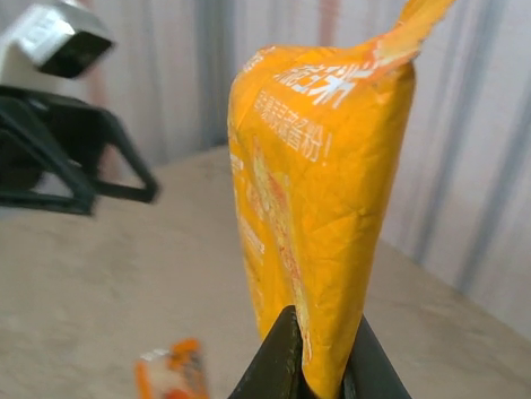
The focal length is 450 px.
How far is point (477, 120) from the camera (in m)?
0.585
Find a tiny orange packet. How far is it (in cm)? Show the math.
Position in the image: (174, 397)
Endpoints: (138, 393), (204, 380)
Apparent span = sqrt((204 - 138)**2 + (393 - 380)**2) = 67 px
Real span ~ 7.5 cm
Depth = focal length * real span / apparent span = 450 * 7.5 / 67 = 50.4 cm
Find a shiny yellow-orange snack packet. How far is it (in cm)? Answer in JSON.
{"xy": [316, 114], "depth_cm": 6.6}
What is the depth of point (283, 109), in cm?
7.8
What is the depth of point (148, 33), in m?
0.844
